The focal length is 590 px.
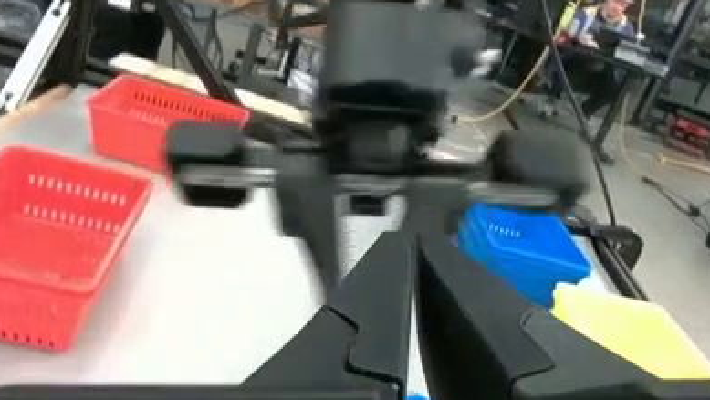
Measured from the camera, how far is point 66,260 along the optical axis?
0.450 meters

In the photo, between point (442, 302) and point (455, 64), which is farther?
point (455, 64)

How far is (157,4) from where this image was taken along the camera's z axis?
70.0 centimetres

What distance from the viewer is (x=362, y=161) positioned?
25.0 cm

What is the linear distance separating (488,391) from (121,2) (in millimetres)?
1859

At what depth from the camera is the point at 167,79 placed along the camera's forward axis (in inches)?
32.37

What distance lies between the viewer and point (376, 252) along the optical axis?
96 millimetres

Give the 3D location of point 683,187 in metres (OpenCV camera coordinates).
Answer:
(2.277, -0.089, 4.071)

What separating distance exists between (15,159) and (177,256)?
0.143 m

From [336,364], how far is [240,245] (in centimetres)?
49.6

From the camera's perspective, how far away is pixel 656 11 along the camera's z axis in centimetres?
417.6

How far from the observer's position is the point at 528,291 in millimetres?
586

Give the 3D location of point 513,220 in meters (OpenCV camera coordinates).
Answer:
(0.186, 0.023, 0.697)

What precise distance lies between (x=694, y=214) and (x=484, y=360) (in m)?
4.220

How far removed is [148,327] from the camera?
42.4cm

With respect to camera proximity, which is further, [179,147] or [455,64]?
[179,147]

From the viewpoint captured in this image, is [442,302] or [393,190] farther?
[393,190]

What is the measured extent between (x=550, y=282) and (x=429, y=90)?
1.354 feet

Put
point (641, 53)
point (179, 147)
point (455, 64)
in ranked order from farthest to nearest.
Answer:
point (641, 53) → point (179, 147) → point (455, 64)

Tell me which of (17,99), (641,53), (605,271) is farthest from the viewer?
(641,53)

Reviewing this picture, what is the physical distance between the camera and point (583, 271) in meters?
0.571

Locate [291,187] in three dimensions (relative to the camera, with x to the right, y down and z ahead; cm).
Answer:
(-2.6, -0.5, 24.3)

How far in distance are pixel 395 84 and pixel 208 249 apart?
0.352 metres
